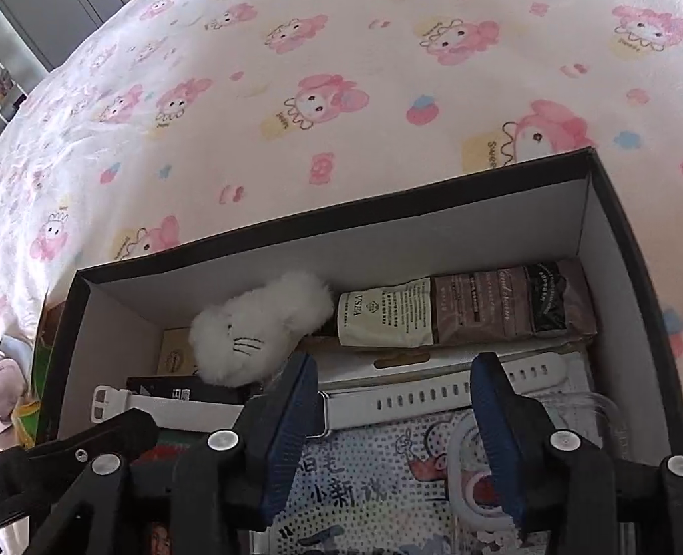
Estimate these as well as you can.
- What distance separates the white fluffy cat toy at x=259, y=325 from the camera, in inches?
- Close to 7.9 in.
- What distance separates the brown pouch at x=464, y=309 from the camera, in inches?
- Close to 7.4 in.
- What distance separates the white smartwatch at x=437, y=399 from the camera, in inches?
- Close to 6.9 in.
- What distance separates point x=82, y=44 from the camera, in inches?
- Close to 35.4 in.
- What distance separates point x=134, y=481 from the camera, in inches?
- Close to 2.8 in.
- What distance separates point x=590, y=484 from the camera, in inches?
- Close to 2.3 in.
